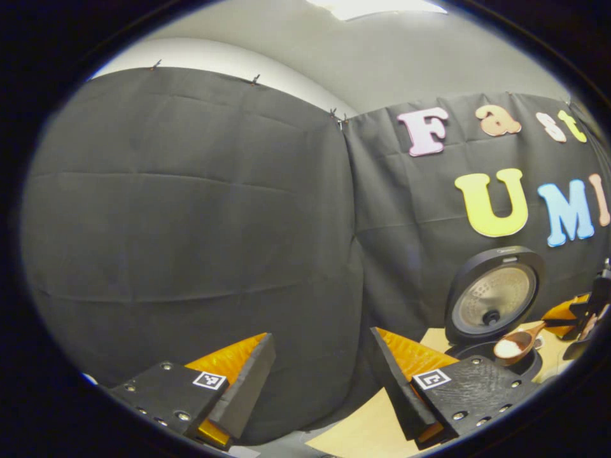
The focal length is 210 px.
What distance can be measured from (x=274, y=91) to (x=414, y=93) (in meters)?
2.374

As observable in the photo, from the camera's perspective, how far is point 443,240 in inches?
29.26

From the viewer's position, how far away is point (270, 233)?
2.403 feet

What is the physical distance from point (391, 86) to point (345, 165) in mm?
2165

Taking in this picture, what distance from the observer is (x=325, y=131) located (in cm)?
112.0

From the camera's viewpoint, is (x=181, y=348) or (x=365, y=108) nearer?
(x=181, y=348)

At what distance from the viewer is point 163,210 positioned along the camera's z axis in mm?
493

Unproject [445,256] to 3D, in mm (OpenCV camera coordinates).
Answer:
(607, 139, 727)

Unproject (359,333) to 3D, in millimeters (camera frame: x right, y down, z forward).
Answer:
(283, 642, 936)

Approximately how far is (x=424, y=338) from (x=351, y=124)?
1500 millimetres

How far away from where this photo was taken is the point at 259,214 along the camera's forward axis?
72.1 centimetres

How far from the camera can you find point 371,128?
108.7 cm

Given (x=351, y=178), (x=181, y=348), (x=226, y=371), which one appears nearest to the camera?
(x=226, y=371)

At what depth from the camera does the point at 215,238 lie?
592 mm

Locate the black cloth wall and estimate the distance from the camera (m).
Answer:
[188, 210], 0.549 m

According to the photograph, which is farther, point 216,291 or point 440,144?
point 440,144

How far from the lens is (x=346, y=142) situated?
1.220 m

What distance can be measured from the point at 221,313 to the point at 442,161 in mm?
1177
